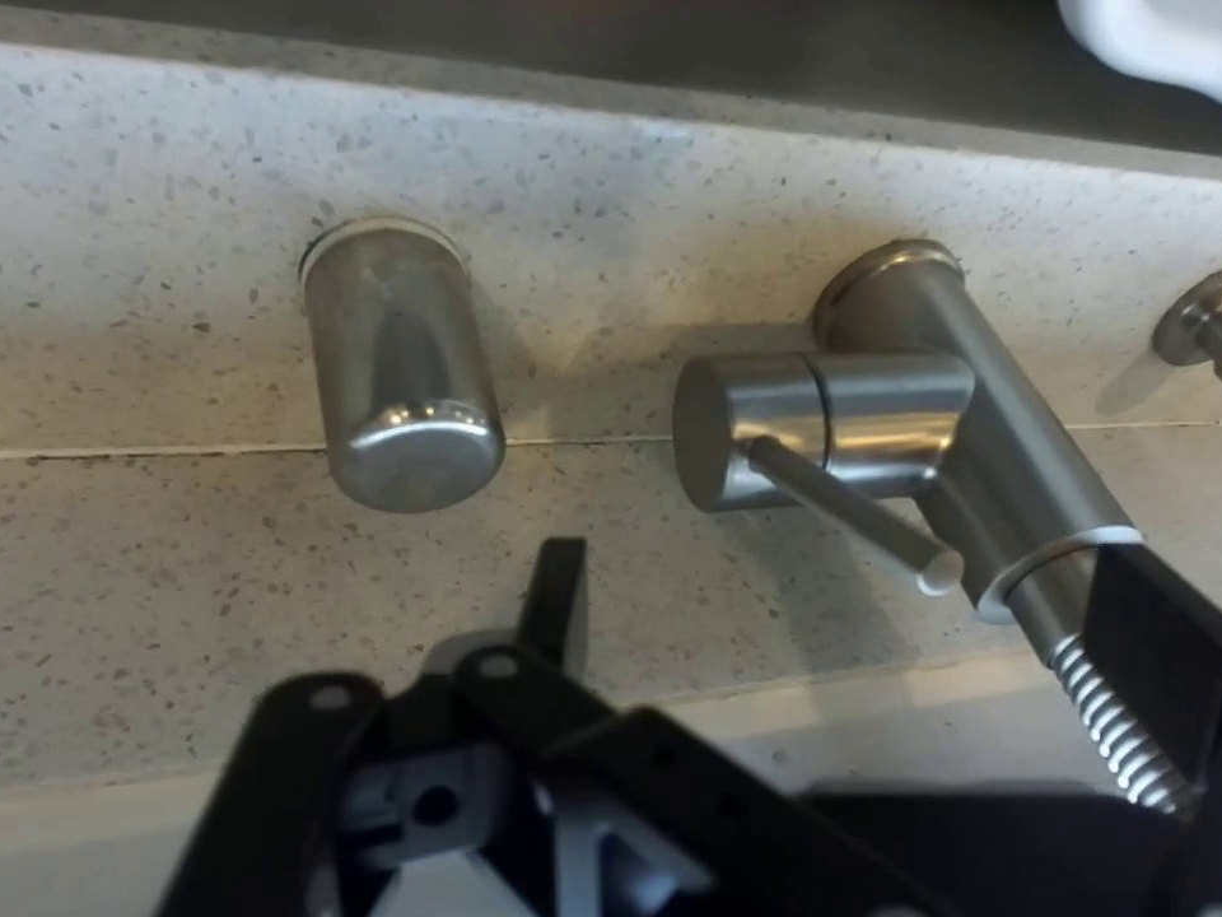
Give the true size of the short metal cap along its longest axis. 7.9 cm
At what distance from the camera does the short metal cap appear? 22.0 cm
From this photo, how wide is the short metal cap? 4.1 cm
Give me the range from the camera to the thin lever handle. 20.7 cm
